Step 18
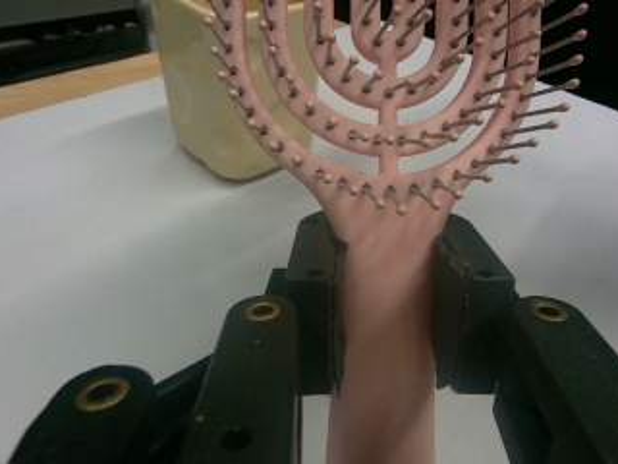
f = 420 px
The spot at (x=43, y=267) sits 0.234 m from the camera.
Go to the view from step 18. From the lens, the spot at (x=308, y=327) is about 0.077 m away.
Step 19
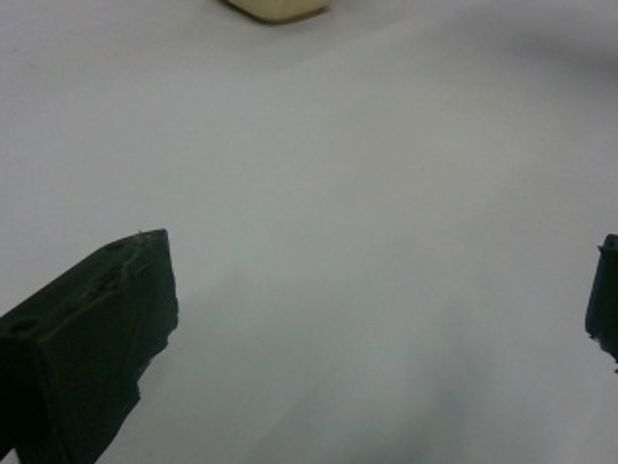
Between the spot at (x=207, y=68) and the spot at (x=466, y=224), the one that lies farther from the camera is the spot at (x=207, y=68).
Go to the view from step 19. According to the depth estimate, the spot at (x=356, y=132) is 0.237 m from the camera.
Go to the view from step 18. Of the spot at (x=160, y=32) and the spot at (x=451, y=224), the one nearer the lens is the spot at (x=451, y=224).
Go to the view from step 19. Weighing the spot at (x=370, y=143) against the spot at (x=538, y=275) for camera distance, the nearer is the spot at (x=538, y=275).
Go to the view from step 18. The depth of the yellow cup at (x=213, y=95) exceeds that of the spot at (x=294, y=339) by 0.184 m.
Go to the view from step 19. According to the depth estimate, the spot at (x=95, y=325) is 0.066 m from the camera.
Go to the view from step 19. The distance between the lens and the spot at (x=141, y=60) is 0.272 m.
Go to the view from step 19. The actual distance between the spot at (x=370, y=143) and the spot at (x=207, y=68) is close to 0.119 m.
